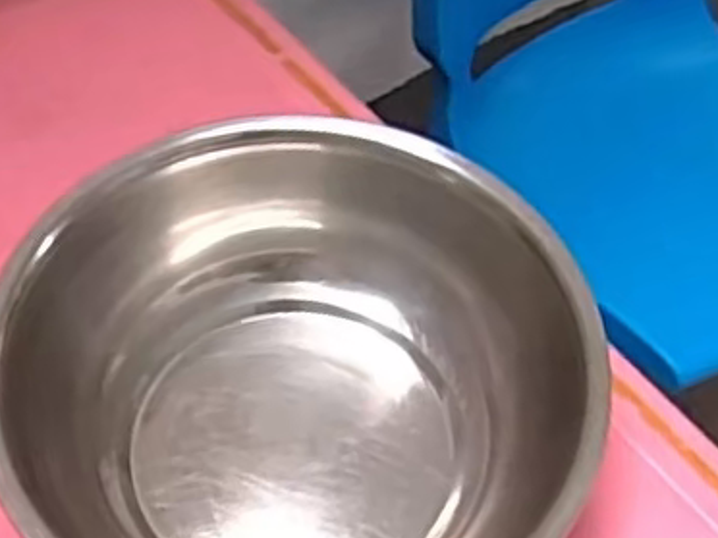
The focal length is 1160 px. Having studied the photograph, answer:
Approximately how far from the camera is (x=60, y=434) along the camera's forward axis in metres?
0.49

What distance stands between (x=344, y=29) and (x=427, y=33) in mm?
211

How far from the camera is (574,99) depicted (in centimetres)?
98.6

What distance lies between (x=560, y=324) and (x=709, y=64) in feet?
1.85

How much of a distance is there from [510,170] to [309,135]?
0.45m

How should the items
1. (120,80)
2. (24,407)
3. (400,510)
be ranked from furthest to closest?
1. (120,80)
2. (400,510)
3. (24,407)

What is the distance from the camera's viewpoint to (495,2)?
2.903 ft

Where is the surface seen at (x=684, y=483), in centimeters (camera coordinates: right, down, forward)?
(15.4, 10.2, 55.1)

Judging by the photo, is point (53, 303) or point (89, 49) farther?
point (89, 49)

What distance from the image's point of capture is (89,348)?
19.68 inches

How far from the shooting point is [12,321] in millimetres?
469

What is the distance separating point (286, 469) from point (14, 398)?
13.5 cm

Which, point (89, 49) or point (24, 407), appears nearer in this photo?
point (24, 407)

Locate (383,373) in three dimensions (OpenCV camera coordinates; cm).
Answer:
(1.2, 5.1, 56.6)

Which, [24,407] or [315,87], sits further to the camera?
[315,87]

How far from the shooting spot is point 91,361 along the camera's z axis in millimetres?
501

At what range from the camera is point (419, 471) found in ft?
1.77

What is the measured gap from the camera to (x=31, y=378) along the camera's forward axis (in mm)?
479

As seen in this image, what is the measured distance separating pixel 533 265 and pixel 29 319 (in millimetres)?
216

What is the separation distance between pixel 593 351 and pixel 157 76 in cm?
33.3

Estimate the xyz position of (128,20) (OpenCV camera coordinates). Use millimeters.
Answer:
(-142, -153, 718)

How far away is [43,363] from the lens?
1.585 feet

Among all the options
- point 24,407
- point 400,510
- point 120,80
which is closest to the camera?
point 24,407
